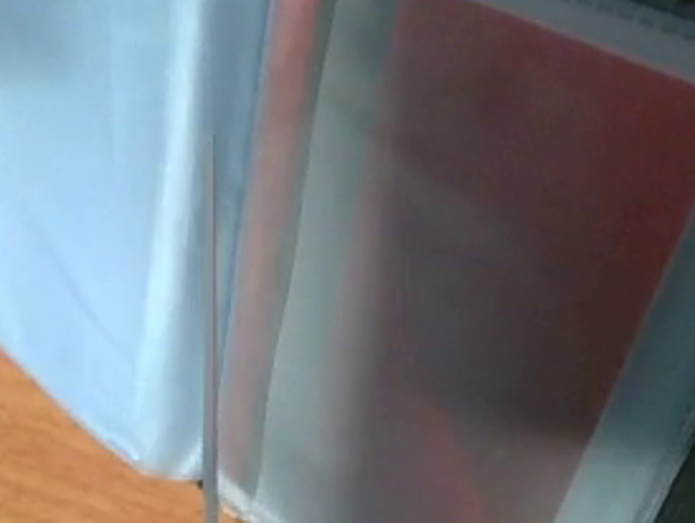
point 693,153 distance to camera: 10cm
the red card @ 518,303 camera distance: 11cm
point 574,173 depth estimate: 10cm
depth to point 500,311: 11cm
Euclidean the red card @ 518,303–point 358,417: 3cm
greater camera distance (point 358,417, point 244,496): point 244,496
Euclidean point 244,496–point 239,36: 7cm
